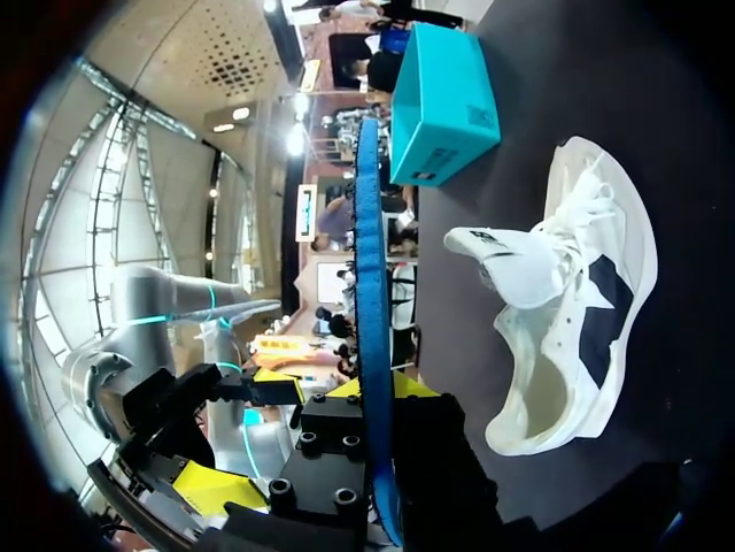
[request] Is the surface at (272, 269) less than 13 feet out from the lens?
(a) Yes (b) No
[reply] (b)
[request] Is the surface at (187, 335) less than 30 feet out from the lens?
(a) Yes (b) No
[reply] (a)
[request] Is the surface at (300, 217) less than 10 feet out from the lens?
(a) Yes (b) No
[reply] (b)
[request] Is the surface at (311, 286) less than 30 feet out from the lens?
(a) Yes (b) No
[reply] (a)
[request] Is the surface at (432, 262) less than 1.2 feet out from the lens?
(a) No (b) Yes
[reply] (a)
[request] Is the surface at (332, 150) less than 11 feet out from the lens?
(a) No (b) Yes
[reply] (a)
